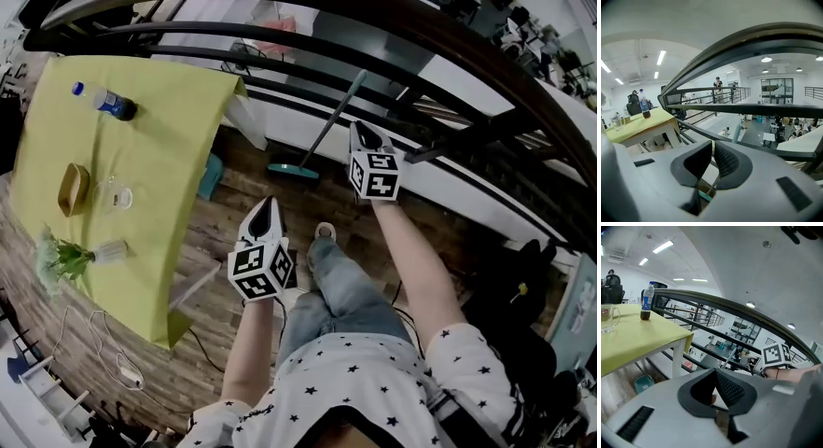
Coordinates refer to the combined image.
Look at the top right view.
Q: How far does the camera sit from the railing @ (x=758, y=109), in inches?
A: 6.4 in
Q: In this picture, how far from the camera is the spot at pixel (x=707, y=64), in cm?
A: 21.8 cm
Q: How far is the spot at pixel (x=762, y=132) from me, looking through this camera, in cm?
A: 411.5 cm
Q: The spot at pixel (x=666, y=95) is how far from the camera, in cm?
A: 84.5 cm
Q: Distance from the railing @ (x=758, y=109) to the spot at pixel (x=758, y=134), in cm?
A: 543.9 cm
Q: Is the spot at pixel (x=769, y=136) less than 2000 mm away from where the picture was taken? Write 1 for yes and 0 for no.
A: 0
